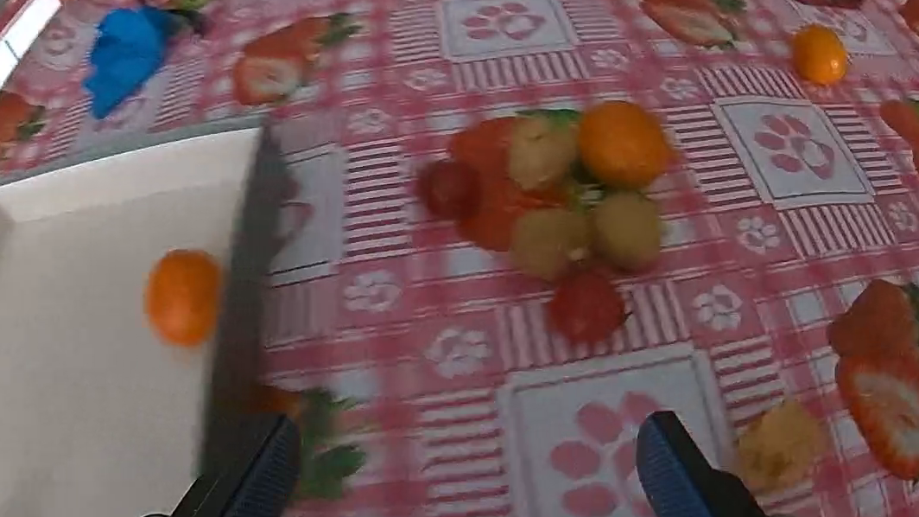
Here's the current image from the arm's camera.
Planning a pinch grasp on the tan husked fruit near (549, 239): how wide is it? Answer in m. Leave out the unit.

0.027

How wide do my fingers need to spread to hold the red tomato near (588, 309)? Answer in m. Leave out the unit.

0.026

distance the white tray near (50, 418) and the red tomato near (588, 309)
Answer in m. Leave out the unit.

0.229

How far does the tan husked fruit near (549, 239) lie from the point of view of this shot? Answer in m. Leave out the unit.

0.178

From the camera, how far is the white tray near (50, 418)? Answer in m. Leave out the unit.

0.173

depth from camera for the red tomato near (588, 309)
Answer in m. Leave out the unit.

0.180

